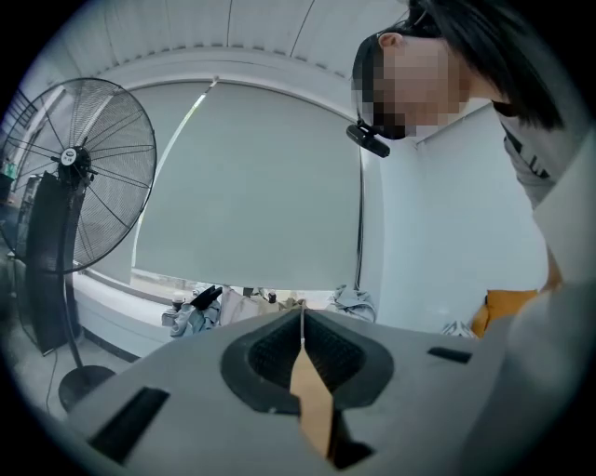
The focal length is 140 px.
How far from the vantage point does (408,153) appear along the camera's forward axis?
1384 mm

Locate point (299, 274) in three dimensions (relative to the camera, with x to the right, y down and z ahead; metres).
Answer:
(0.001, 0.274, 1.014)

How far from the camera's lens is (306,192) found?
1093 mm

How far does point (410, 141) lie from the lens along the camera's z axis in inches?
58.82

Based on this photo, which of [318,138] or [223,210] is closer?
[223,210]

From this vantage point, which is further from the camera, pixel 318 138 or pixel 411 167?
pixel 411 167

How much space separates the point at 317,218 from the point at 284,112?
3.702ft

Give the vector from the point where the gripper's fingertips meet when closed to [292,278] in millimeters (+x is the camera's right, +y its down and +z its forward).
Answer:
(-54, 244, 884)

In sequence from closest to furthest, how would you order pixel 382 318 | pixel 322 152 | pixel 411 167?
pixel 382 318
pixel 322 152
pixel 411 167

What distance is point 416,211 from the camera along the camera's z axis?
125.7 cm

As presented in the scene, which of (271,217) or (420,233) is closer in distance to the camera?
(271,217)

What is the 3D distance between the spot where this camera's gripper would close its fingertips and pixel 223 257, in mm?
894

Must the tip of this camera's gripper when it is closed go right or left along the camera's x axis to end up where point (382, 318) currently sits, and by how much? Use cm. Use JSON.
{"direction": "right", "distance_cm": 62.6}

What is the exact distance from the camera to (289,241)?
1008 mm

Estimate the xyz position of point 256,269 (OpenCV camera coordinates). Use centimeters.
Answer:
(-29.0, 21.3, 91.2)

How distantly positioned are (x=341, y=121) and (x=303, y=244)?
1.548 metres

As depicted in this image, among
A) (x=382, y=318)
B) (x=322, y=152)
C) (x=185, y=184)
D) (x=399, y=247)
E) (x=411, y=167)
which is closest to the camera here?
(x=185, y=184)

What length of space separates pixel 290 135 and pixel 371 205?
983 mm

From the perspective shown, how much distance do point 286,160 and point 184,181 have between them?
792 millimetres

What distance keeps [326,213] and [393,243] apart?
0.619 meters

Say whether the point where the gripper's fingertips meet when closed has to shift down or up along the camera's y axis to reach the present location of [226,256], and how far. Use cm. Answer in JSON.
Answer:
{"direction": "down", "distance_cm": 6.7}

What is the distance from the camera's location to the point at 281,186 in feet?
3.364

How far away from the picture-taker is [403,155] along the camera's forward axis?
1321mm

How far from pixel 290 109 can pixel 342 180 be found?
932 millimetres

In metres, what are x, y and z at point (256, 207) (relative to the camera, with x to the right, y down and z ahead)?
(-0.301, -0.213, 0.948)

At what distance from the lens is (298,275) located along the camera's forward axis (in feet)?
3.313

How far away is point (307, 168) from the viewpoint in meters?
1.117
